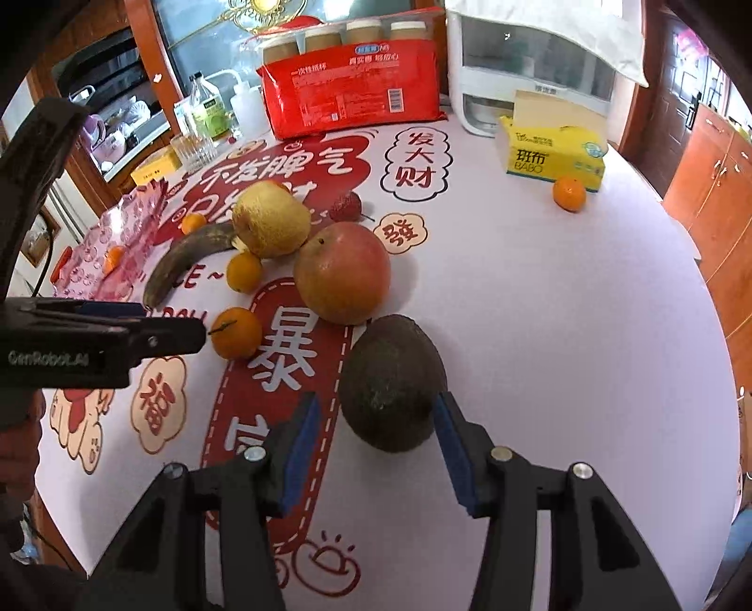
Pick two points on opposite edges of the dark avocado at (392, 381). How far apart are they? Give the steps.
Physical span ≈ 7.1 cm
Opposite edges: (371, 446), (413, 320)
Span in pixels = √((413 - 371)² + (446 - 320)²) = 133 px
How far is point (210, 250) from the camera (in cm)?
26.5
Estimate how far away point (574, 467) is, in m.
0.06
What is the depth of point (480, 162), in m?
0.31
